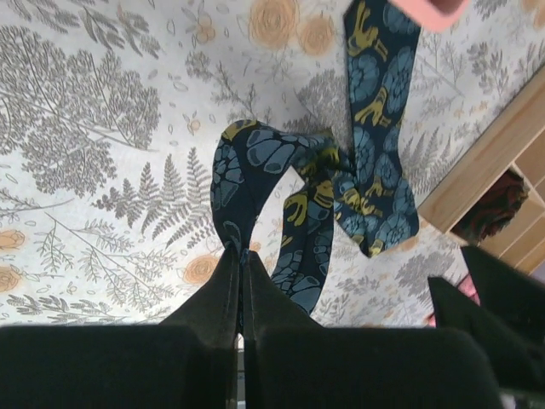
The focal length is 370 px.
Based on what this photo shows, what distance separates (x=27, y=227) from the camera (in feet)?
0.840

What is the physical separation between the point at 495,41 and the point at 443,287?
266 mm

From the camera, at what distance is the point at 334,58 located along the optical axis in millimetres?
302

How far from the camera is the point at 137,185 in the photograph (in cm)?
28.1

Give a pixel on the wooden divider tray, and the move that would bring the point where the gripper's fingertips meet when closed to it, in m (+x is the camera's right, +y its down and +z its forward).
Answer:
(499, 141), offset (0.286, -0.097, 0.310)

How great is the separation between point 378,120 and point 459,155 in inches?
7.51

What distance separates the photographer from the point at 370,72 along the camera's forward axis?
31.6 cm

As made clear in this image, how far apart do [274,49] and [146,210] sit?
0.162m

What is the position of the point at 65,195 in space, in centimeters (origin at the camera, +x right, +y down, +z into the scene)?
(-15.1, -0.7, 25.7)

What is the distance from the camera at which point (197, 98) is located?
0.868 feet

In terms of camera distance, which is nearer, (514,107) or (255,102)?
(255,102)

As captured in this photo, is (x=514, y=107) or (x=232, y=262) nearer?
(x=232, y=262)

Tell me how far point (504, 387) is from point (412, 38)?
28.2 centimetres

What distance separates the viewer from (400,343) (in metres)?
0.033

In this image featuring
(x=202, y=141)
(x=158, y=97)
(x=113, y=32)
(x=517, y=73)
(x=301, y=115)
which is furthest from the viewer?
(x=517, y=73)

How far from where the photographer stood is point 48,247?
0.274 meters

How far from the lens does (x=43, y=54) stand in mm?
202

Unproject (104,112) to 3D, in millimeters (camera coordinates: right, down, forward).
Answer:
(-113, -61, 238)
